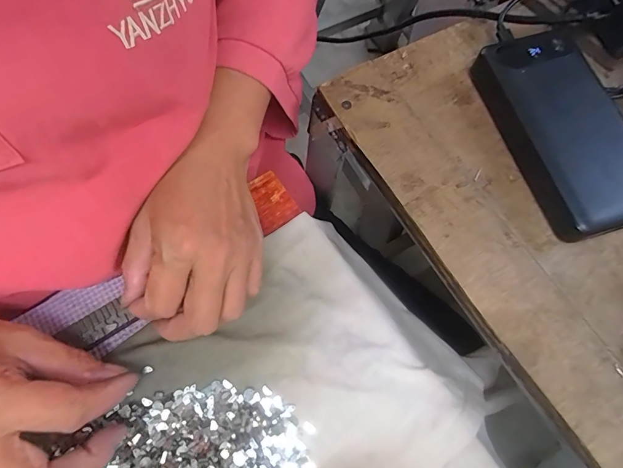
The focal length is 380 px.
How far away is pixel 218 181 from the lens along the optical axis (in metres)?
0.23

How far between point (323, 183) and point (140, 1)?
0.845 feet

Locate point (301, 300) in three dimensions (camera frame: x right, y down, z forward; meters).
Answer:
(-0.007, 0.046, 0.263)

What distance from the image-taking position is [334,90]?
0.30 metres

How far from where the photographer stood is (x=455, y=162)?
11.11 inches

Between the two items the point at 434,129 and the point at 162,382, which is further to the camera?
the point at 434,129

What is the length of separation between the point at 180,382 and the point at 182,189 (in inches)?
4.80

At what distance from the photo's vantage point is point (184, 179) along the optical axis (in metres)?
0.21

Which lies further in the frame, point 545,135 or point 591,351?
point 545,135

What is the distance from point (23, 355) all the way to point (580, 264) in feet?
1.11

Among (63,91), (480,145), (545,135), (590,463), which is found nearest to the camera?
(63,91)

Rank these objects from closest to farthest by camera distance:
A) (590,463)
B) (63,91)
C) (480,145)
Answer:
(63,91), (590,463), (480,145)

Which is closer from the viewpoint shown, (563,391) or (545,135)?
(563,391)

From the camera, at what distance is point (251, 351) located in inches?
9.68

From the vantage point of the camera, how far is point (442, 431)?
0.24 metres

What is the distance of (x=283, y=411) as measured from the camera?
0.778ft

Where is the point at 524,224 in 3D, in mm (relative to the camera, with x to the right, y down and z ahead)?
(146, -7, 266)

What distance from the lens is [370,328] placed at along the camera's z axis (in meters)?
0.27

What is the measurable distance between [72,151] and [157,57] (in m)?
0.07

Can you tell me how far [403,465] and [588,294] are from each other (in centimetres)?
15.9

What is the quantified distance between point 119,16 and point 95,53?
0.02 metres

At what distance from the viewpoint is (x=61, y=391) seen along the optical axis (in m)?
0.18

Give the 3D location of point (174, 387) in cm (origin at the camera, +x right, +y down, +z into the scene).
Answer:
(-8.6, 9.6, 23.8)
